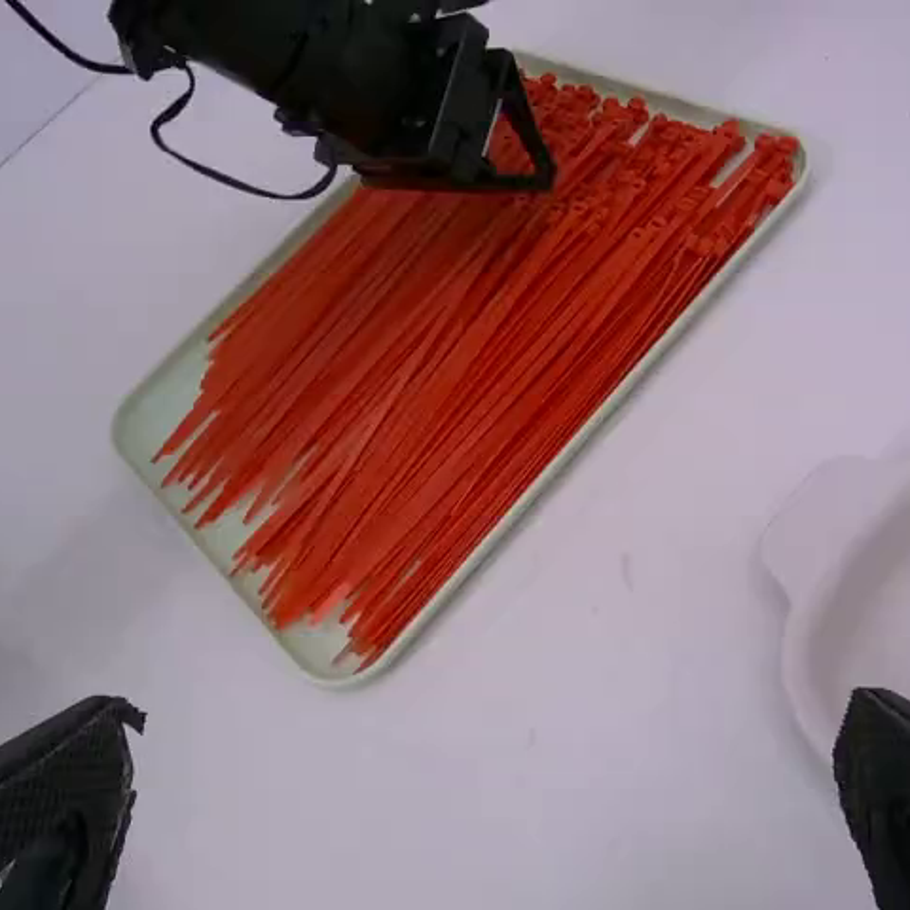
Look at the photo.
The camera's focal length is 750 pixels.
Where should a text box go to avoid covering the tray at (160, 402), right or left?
right

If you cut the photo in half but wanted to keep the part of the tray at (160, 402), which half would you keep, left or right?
left

